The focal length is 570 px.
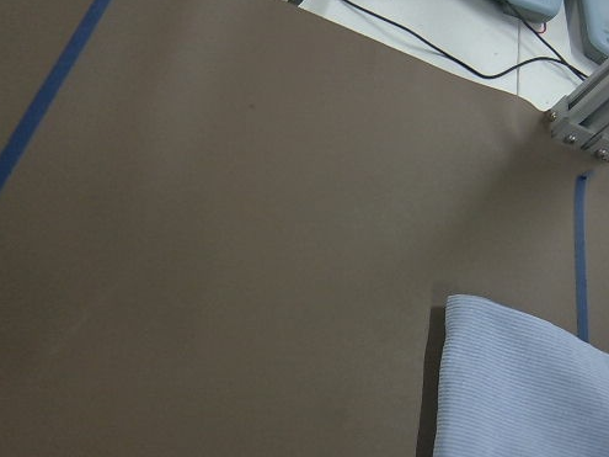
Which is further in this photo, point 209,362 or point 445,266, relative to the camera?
point 445,266

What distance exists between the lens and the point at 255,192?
0.377 meters

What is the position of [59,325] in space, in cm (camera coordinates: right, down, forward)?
(-12.7, 5.1, 30.3)

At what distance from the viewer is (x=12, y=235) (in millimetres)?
318

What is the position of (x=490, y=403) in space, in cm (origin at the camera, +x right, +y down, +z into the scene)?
(11.6, 10.9, 34.8)

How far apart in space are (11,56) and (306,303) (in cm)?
23.9

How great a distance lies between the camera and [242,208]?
0.368 meters

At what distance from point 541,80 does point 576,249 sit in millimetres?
338

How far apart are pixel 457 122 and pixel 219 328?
26.3 centimetres

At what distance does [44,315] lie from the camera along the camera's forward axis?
0.996 ft

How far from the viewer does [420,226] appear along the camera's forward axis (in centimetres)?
40.6

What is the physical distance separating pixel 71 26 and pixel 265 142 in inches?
5.80

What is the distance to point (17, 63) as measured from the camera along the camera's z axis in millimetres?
368

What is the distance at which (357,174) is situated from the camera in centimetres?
41.0

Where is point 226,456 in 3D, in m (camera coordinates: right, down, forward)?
(-0.040, 0.119, 0.297)

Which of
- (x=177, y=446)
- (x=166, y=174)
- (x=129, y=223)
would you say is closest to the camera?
(x=177, y=446)

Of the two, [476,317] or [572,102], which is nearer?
[476,317]

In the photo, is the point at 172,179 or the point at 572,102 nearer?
the point at 172,179

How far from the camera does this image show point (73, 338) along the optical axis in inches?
11.92

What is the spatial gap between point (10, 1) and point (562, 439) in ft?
1.503

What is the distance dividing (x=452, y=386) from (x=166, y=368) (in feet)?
0.556

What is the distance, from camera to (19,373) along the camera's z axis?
28.7 centimetres

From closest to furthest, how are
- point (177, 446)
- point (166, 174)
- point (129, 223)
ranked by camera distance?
point (177, 446) → point (129, 223) → point (166, 174)
